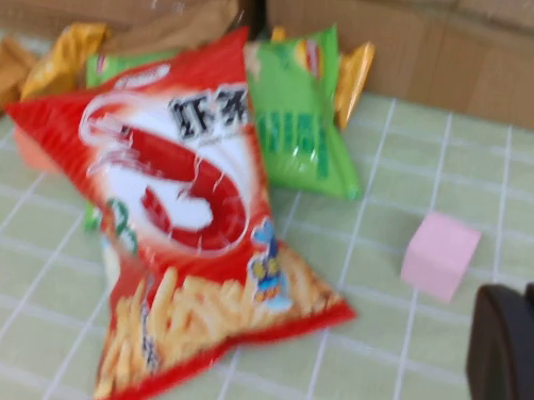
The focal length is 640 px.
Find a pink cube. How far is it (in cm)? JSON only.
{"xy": [440, 250], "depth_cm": 41.6}
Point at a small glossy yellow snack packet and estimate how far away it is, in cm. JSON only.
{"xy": [57, 72], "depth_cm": 51.0}
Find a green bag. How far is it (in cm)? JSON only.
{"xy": [291, 72], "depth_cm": 47.7}
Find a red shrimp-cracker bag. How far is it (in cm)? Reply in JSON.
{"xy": [156, 145], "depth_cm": 38.1}
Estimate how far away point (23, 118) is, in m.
0.394
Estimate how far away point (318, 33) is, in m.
0.515
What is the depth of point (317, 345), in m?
0.406
